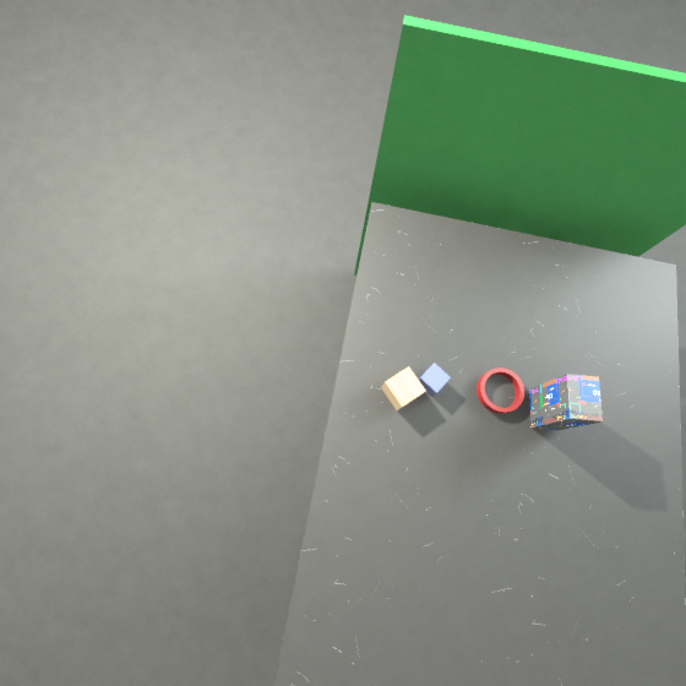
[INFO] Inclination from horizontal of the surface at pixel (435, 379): 1°
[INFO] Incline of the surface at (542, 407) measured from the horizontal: 90°
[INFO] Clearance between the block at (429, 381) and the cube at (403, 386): 11 millimeters
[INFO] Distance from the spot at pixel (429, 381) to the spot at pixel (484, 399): 125 millimeters
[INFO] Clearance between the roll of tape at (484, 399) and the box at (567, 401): 22 millimeters
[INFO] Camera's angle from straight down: 17°
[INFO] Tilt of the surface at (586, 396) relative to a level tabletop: 0°
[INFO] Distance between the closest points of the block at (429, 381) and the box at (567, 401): 183 millimeters
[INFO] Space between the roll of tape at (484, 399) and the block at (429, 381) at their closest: 68 millimeters
